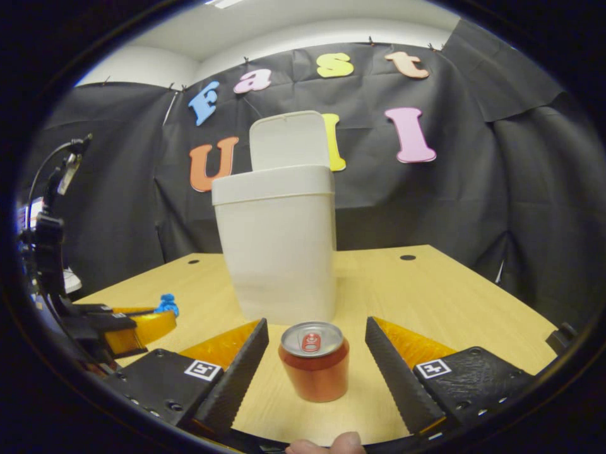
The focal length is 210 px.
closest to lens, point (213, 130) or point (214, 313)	Point (214, 313).
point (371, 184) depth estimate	729 millimeters.
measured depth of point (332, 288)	313 millimeters.
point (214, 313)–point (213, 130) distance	1023 millimeters.
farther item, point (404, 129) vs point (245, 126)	Point (245, 126).
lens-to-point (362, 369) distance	187 millimeters.
